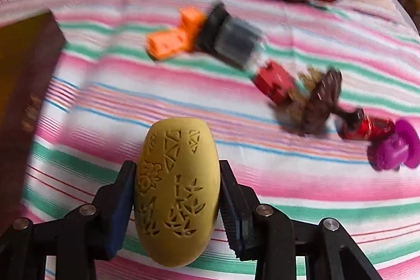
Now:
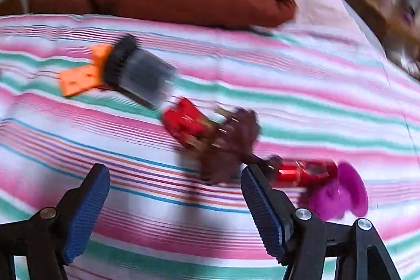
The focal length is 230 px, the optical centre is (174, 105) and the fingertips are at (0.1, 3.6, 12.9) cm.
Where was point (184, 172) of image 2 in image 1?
[280, 126]
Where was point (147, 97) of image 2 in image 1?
[240, 59]
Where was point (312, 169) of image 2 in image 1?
[377, 125]
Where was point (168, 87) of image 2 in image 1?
[259, 51]
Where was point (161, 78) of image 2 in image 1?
[256, 42]
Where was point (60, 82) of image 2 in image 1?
[146, 46]
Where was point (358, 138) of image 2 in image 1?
[405, 104]
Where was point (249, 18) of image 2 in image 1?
out of view
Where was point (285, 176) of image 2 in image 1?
[361, 128]
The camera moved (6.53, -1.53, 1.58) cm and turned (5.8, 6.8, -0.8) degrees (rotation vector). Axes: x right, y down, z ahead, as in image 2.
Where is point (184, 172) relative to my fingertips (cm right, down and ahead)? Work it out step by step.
Same point in image 1: (280, 126)
Lens distortion: too large to triangulate
Depth ~ 18.4 cm
Right of the camera ~ 0.8 cm
Down from the camera ~ 5.6 cm
Offset = (right, down, depth) - fingertips = (0.8, 5.6, 18.4) - (0.1, 3.6, 12.9) = (0.7, 2.0, 5.5) cm
Between the fingers? no
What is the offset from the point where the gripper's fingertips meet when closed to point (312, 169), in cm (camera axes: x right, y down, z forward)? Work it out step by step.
Same point in image 1: (377, 125)
Lens distortion: too large to triangulate
Depth ~ 16.3 cm
Right of the camera ~ 11.6 cm
Down from the camera ~ 5.4 cm
Offset = (right, down, depth) - fingertips = (11.6, 5.4, 16.3) - (0.1, 3.6, 12.9) = (11.5, 1.8, 3.4) cm
Between the fingers? no
